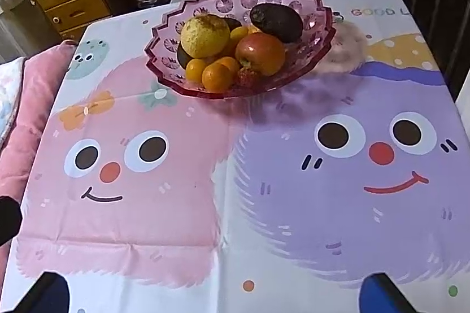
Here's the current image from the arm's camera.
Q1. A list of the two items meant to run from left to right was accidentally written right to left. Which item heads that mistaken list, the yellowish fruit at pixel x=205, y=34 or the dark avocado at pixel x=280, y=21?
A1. the dark avocado

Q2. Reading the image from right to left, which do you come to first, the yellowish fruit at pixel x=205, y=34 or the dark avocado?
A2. the dark avocado

